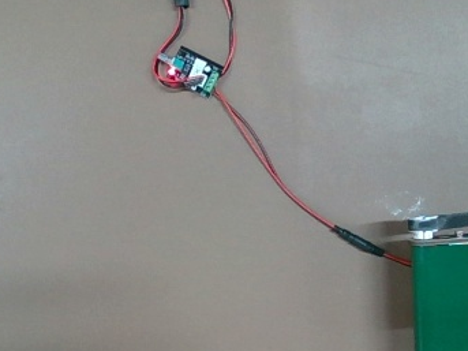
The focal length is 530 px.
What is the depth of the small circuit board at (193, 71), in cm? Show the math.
Real size ≈ 6.1 cm
Endpoints: (164, 54), (216, 84)
Apparent size = √((216 − 164)² + (84 − 54)²) = 60 px
Depth = focal length × real size ÷ apparent size = 530 × 6.1 ÷ 60 = 53.9 cm
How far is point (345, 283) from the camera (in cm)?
56.7
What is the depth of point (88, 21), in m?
0.542
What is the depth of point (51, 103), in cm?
55.4
